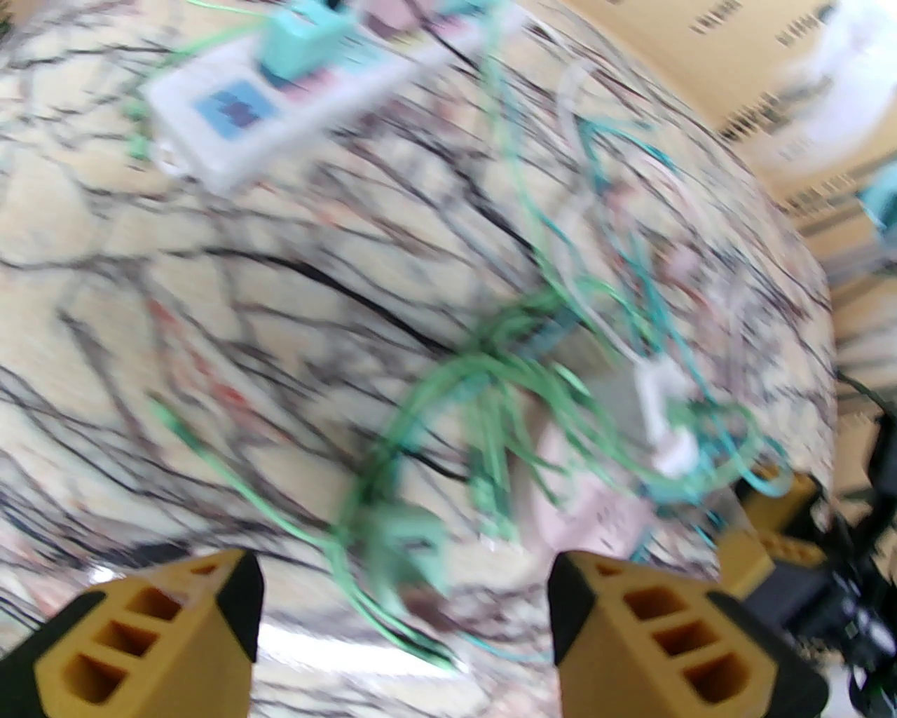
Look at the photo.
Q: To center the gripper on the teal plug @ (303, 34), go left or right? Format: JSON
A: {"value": "left"}
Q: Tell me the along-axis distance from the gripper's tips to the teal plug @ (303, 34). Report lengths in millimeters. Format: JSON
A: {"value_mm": 155}
